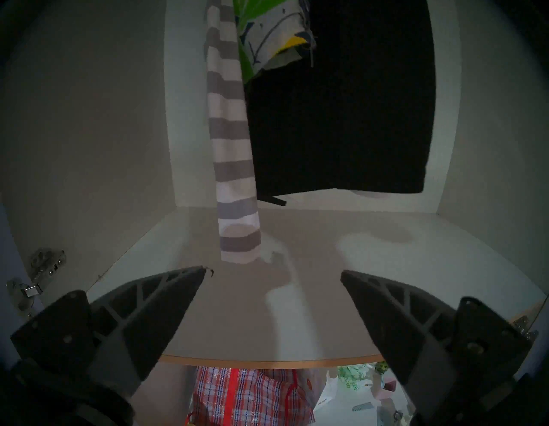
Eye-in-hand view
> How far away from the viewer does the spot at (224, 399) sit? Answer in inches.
Approximately 24.3 inches.
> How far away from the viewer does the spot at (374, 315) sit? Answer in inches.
Approximately 3.1 inches.
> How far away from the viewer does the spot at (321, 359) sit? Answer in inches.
Approximately 9.2 inches.
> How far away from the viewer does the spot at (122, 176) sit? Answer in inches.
Approximately 16.3 inches.
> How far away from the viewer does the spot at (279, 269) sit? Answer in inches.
Approximately 16.0 inches.
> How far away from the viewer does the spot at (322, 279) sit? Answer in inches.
Approximately 14.9 inches.
